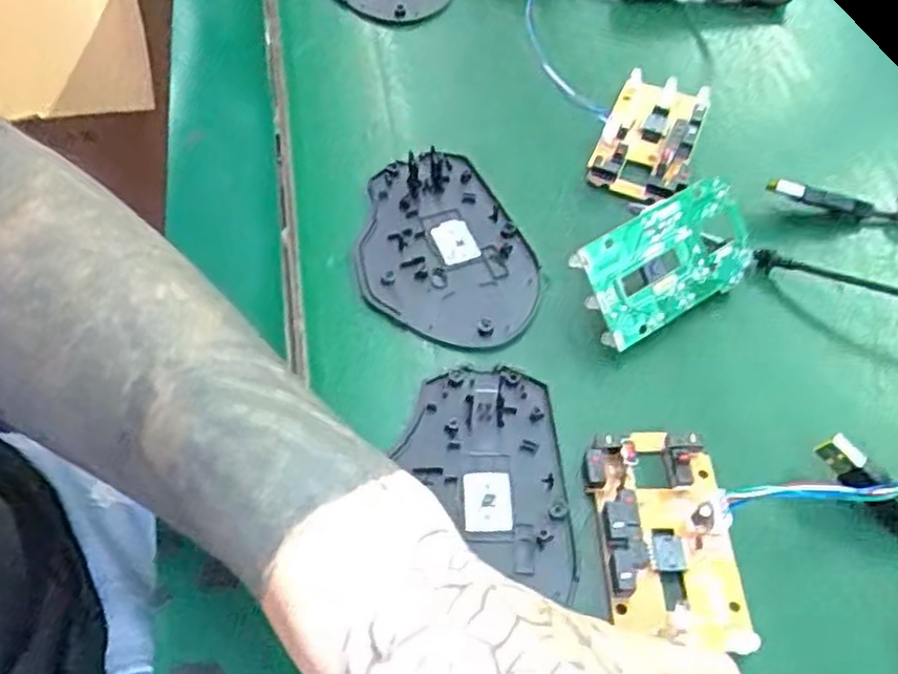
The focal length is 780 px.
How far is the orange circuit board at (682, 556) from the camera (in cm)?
26.8
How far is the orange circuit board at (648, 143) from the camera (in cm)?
38.3
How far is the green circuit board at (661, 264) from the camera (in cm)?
31.9
